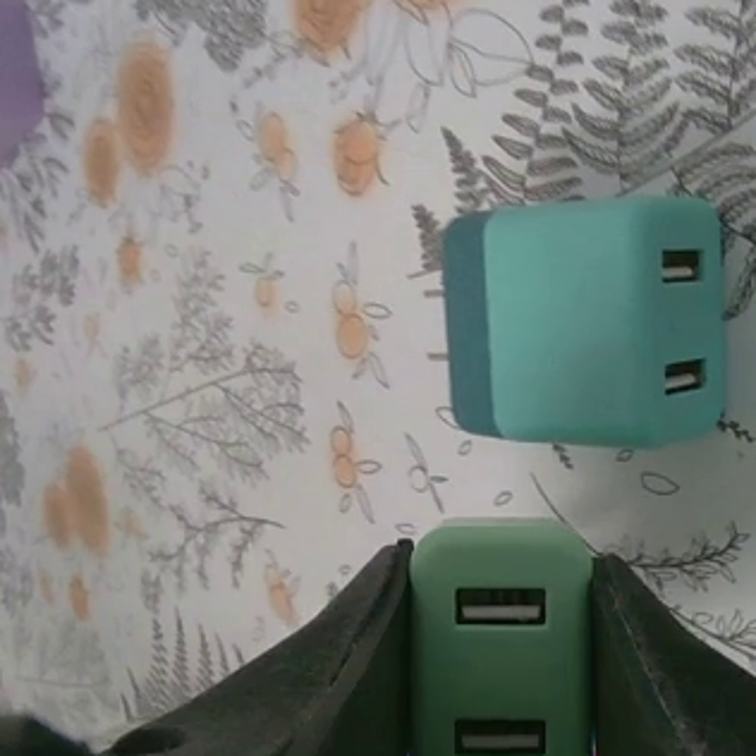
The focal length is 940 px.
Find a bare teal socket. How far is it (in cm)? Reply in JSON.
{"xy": [582, 302], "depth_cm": 15.0}
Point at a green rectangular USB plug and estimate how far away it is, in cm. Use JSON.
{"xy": [501, 742], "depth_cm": 12.6}
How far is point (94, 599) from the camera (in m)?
0.41
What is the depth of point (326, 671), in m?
0.09
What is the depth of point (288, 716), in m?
0.08
